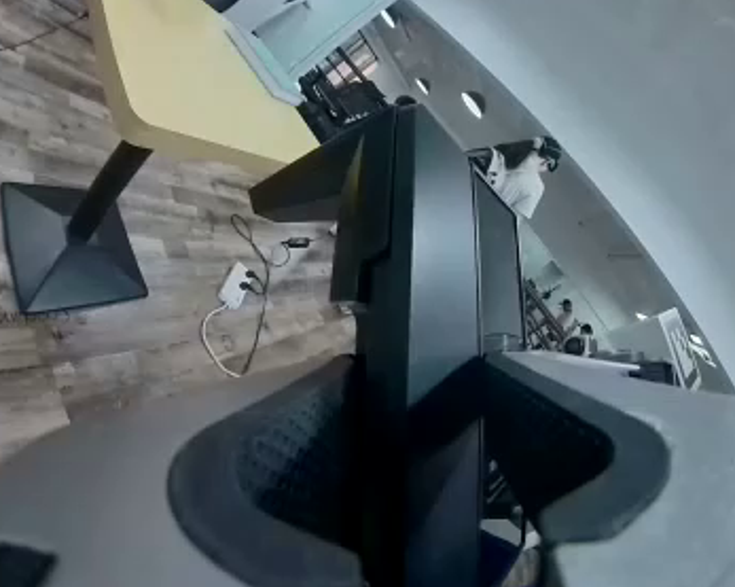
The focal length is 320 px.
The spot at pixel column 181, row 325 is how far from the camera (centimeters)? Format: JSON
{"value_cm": 104.1}
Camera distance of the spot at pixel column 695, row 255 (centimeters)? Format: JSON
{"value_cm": 238.6}
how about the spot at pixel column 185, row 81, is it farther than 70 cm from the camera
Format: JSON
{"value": false}
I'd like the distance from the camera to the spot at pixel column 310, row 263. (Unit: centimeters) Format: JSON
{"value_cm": 198.5}
